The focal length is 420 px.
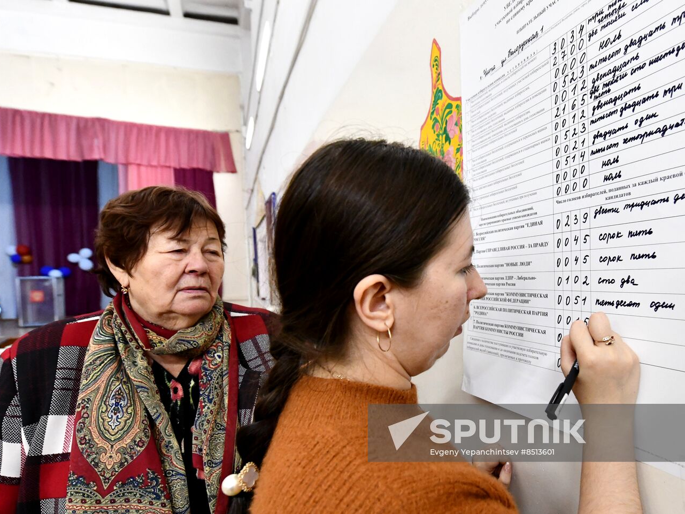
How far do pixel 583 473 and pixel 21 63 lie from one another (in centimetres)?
631

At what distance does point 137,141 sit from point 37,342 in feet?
14.6

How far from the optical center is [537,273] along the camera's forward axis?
696 millimetres

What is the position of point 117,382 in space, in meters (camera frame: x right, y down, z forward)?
(-0.63, 0.35, 1.19)

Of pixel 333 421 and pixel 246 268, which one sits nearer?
pixel 333 421

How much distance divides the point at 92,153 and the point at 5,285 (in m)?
1.95

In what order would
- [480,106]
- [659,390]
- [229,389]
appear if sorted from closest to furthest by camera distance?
1. [659,390]
2. [480,106]
3. [229,389]

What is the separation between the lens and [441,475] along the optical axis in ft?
1.64

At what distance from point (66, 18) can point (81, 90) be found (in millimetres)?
780

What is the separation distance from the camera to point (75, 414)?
3.92 ft

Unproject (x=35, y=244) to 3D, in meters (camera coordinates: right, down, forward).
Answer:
(-3.78, -0.15, 5.20)

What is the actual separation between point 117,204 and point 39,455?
0.75 meters

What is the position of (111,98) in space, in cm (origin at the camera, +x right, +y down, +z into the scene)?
(-278, -191, 509)

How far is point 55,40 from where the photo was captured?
4.82m

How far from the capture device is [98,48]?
195 inches

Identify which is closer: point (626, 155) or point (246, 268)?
point (626, 155)

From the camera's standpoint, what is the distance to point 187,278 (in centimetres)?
131

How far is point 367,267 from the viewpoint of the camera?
59 centimetres

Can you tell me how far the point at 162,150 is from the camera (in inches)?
203

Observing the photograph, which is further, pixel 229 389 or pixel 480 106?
pixel 229 389

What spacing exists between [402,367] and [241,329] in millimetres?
903

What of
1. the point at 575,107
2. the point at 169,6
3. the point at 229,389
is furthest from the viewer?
the point at 169,6

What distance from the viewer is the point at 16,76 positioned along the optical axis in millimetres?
4792
